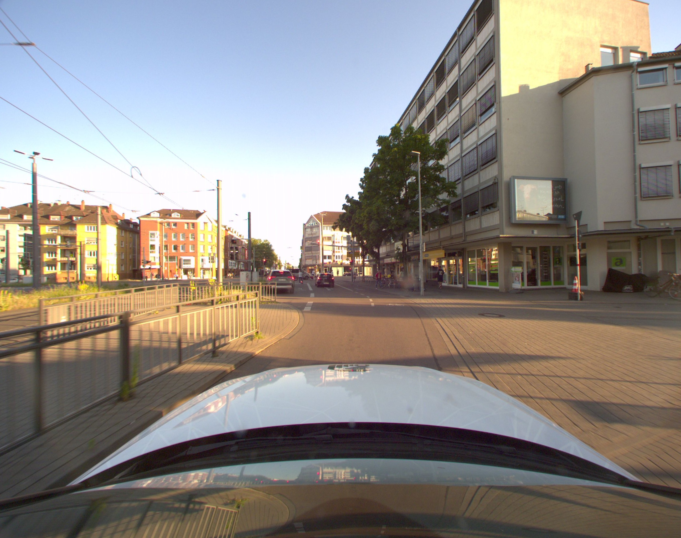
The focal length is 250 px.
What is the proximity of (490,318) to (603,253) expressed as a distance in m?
12.3

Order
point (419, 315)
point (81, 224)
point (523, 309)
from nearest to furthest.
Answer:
point (419, 315)
point (523, 309)
point (81, 224)

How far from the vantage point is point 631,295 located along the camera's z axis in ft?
41.4

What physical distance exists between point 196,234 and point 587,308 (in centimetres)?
8225

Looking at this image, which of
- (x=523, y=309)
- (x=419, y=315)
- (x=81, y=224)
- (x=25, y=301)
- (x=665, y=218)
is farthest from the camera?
(x=81, y=224)

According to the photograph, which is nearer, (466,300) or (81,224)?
(466,300)

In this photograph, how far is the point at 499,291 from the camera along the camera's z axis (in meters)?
15.9

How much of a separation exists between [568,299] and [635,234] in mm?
5459

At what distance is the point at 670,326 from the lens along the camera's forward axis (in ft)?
22.2

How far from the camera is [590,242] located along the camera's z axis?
48.6ft

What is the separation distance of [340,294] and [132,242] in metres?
89.3

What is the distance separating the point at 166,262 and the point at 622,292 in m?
86.3

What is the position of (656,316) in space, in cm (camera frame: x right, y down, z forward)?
(998, 156, 817)

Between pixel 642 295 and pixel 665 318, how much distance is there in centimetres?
627

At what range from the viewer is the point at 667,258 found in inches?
543

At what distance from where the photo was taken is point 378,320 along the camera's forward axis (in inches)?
296

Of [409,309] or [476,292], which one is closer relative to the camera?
[409,309]

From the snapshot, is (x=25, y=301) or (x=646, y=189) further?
(x=646, y=189)

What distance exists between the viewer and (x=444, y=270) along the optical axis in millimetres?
19807

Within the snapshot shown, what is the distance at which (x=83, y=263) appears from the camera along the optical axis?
64655 millimetres

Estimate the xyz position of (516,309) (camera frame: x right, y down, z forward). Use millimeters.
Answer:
(6358, 1545, 9489)

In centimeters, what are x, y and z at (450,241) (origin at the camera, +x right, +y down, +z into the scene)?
(861, -214, 2084)

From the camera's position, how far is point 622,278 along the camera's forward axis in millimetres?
13520
